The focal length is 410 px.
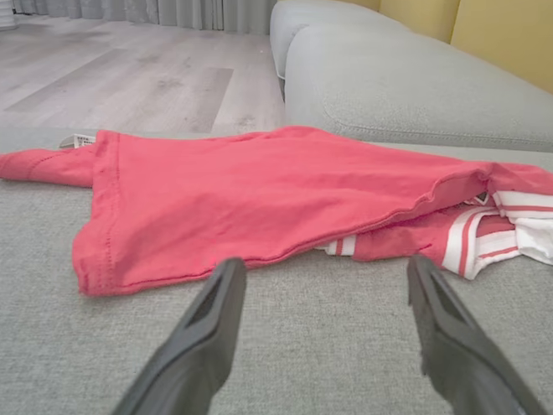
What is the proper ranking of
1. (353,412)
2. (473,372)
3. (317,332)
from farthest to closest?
(317,332) → (353,412) → (473,372)

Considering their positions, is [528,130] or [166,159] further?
[528,130]

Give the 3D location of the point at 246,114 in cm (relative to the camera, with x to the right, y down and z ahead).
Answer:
(-11.2, -36.6, 167.8)

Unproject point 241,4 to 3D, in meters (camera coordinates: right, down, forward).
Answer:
(-0.268, -1.627, 3.447)

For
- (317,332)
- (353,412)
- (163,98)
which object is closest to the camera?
(353,412)

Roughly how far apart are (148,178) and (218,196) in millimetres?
69

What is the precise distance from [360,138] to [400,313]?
1.488 ft

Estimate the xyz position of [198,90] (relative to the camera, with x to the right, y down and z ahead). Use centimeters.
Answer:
(-34.0, -52.0, 192.9)

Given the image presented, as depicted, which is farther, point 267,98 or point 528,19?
point 267,98

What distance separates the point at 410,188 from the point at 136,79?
6.508 feet

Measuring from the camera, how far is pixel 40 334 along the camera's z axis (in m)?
0.19

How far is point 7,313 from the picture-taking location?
0.658 ft

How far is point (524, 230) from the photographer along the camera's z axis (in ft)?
0.84

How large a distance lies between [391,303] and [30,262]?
0.637 ft

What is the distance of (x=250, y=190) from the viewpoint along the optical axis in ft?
0.86

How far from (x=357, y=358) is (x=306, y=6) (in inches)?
84.69

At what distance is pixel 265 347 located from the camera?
0.18m

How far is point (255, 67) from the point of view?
241.0cm

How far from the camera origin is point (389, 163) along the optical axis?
30.8cm

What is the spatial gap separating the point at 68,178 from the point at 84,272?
0.13 meters

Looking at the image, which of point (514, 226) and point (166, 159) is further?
point (166, 159)

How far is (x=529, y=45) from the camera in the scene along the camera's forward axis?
1.04 meters

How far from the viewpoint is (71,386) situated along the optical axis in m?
0.17
